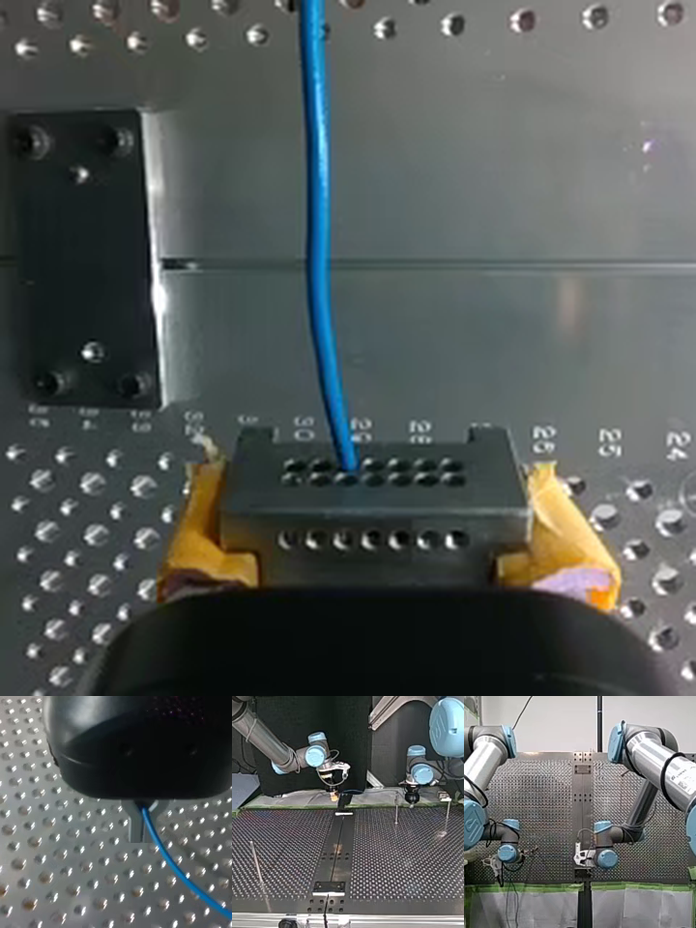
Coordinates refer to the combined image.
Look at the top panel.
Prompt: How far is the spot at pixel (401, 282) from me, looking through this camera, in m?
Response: About 0.278 meters from the camera.

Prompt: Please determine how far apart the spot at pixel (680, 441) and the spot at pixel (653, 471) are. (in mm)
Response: Roughly 12 millimeters.

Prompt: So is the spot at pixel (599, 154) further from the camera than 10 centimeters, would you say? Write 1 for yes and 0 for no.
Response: 1

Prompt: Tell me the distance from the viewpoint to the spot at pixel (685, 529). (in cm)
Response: Looks like 27.3 centimeters.

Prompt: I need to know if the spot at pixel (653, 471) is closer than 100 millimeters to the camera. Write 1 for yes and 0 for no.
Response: 0

